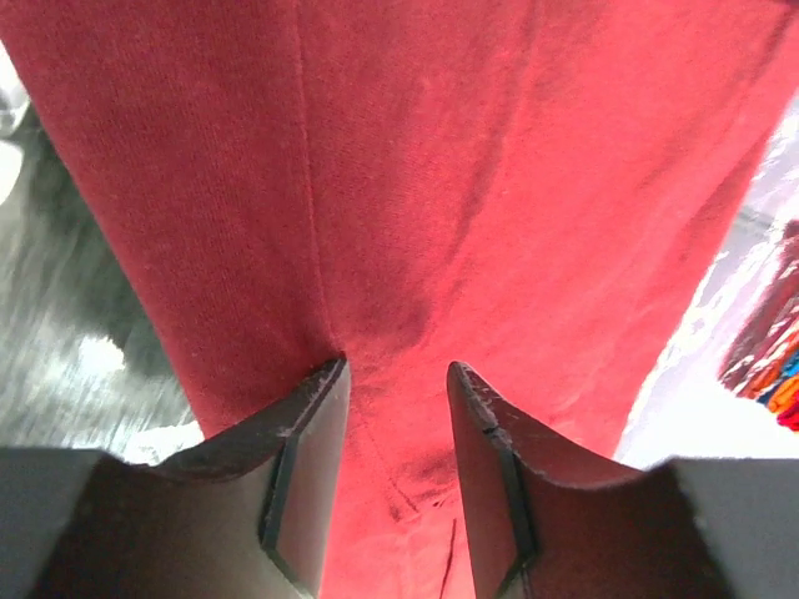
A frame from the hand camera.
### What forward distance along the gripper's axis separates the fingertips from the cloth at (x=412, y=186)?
1.7 cm

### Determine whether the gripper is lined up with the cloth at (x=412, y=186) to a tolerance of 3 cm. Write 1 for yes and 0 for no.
0

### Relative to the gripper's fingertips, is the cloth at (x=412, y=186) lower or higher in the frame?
higher

